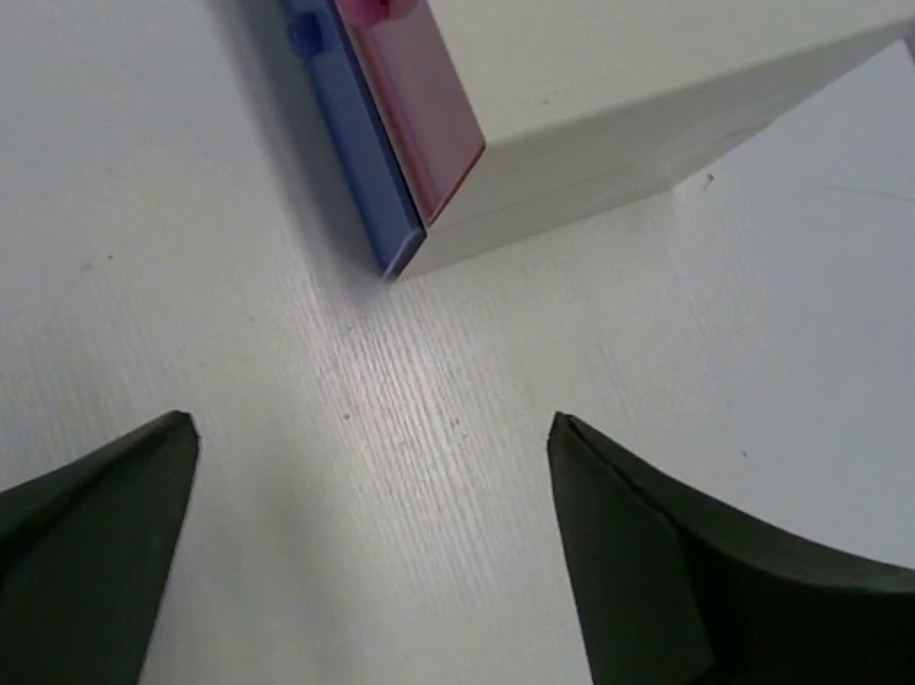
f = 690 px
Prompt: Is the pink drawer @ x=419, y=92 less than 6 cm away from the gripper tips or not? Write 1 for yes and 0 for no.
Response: 0

